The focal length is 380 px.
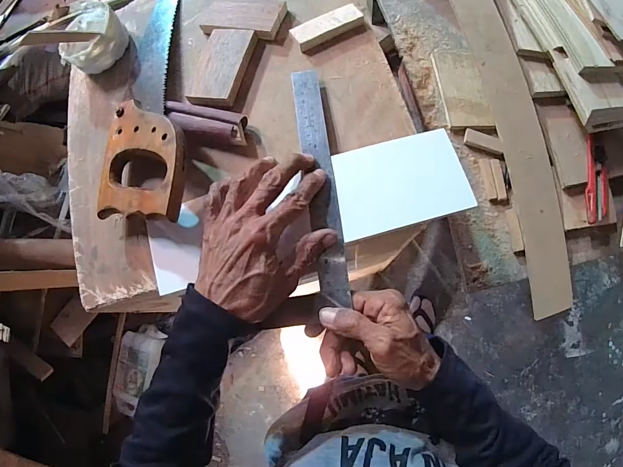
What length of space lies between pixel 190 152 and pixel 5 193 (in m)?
0.884

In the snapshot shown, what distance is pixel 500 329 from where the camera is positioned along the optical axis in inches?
47.50

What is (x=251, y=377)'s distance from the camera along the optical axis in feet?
4.267

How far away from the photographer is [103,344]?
146.3 cm

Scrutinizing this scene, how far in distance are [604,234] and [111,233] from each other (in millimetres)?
615

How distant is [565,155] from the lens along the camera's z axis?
15.50 inches

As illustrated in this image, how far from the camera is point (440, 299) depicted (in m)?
1.257

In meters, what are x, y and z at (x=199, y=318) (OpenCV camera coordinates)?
(-0.087, 0.065, 0.284)

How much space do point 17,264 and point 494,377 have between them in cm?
158.4

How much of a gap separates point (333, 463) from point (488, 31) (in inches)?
19.72

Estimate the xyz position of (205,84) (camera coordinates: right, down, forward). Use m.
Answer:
(-0.112, -0.160, 0.376)

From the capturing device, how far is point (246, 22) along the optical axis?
384mm

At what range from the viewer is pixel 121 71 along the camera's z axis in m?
0.423

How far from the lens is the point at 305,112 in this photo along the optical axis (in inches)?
14.29

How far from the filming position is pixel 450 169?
0.339 m

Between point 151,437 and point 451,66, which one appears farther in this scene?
point 451,66

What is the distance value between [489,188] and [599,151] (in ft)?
0.546

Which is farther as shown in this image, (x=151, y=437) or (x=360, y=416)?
(x=360, y=416)

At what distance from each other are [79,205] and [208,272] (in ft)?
0.721

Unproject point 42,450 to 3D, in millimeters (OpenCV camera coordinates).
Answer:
(-1214, 938, 1184)

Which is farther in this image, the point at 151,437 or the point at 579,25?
the point at 579,25
